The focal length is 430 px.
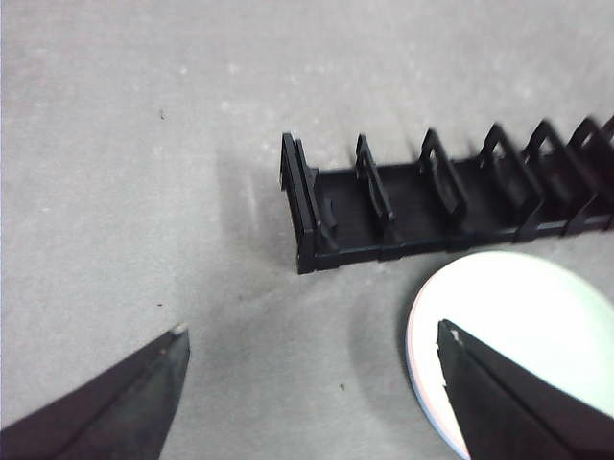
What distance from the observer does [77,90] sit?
1.757 feet

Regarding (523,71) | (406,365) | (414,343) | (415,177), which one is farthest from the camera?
(523,71)

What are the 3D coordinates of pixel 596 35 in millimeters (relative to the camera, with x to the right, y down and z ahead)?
(454, -314, 702)

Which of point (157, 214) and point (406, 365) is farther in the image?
point (157, 214)

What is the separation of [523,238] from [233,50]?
0.443m

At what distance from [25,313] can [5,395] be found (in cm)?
7.0

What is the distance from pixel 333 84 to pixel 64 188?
1.138 ft

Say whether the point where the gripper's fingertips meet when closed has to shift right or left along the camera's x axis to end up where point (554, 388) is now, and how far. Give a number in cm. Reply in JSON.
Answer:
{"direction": "right", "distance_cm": 4.6}

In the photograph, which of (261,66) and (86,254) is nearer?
(86,254)

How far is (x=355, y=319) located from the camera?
1.341ft

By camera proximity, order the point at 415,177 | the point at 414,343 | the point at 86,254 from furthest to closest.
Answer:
1. the point at 415,177
2. the point at 86,254
3. the point at 414,343

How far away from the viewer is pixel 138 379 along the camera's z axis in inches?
3.66

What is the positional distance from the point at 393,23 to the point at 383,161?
0.283 m

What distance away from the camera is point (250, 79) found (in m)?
0.575

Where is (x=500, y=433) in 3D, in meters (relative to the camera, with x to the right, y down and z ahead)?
(0.037, 0.041, 0.088)

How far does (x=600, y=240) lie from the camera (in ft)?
1.588

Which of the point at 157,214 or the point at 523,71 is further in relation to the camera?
the point at 523,71

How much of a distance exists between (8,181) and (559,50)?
0.763 m

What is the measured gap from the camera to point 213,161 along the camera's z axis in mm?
495

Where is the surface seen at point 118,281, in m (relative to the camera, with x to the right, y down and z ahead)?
(-0.183, 0.048, 0.408)

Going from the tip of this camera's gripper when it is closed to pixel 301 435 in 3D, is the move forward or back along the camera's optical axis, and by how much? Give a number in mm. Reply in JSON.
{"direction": "forward", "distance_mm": 229}

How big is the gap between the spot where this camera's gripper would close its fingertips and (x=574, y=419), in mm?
65

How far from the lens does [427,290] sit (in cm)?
39.4

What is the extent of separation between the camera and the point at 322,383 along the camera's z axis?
1.230 ft

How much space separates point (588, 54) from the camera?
672 millimetres

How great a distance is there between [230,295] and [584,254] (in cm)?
37.7

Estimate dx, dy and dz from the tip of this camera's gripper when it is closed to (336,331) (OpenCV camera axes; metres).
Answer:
(0.019, 0.063, 0.278)
